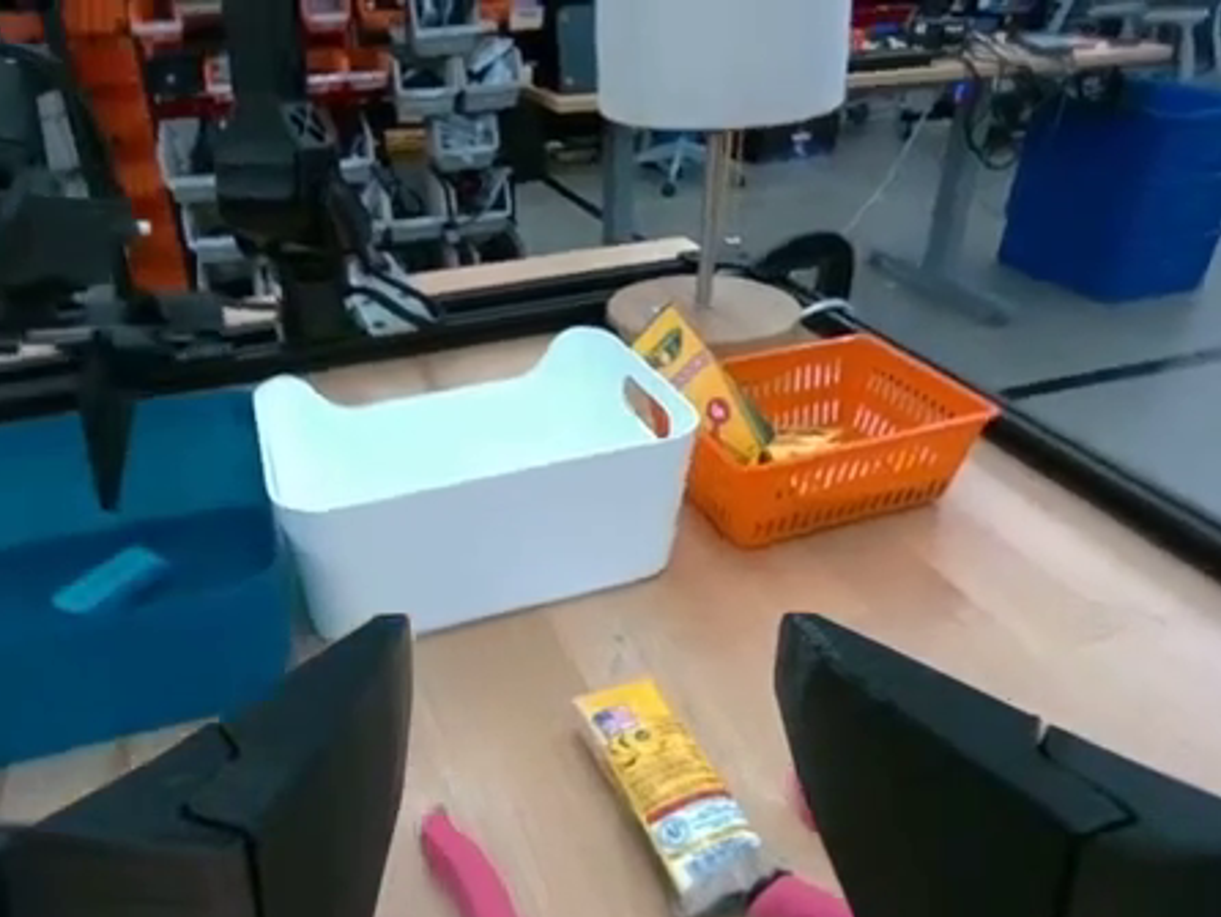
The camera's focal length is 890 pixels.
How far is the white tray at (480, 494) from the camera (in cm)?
38.2
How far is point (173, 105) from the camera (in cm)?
218.6
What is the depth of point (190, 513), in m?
0.49
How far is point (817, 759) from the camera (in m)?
0.10
